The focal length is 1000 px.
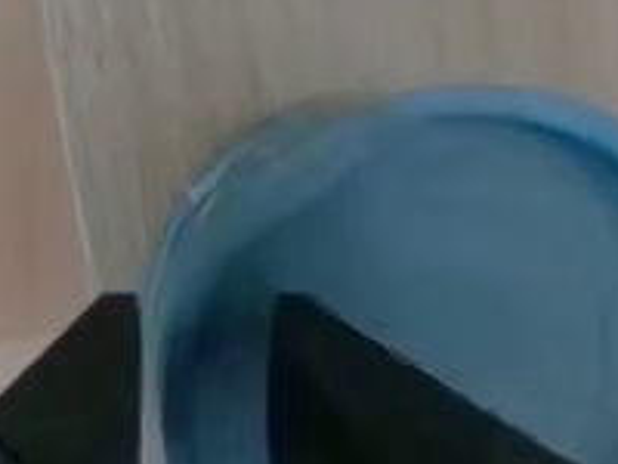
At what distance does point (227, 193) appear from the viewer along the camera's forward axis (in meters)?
0.12

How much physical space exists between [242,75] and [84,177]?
25 mm

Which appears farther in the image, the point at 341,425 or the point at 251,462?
the point at 251,462

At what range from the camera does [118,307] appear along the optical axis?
9.9cm

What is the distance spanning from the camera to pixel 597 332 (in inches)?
5.09

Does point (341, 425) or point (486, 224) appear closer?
point (341, 425)

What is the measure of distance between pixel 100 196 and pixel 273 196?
1.10 inches

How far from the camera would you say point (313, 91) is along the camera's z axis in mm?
137

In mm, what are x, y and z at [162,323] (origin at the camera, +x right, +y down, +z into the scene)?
(-18, 11, 118)

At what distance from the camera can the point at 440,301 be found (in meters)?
0.12

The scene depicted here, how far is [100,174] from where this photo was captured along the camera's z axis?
0.13m

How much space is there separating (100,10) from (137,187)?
0.079ft

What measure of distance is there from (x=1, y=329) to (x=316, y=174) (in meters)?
0.18

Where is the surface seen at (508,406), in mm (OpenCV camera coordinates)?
(23, 21, 130)

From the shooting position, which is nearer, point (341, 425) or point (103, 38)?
point (341, 425)

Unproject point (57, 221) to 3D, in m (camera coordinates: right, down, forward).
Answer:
(-0.071, -0.003, 0.273)

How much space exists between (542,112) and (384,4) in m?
0.03

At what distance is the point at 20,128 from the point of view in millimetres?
267

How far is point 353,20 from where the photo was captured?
5.40 inches

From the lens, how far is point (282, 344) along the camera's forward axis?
0.10 metres
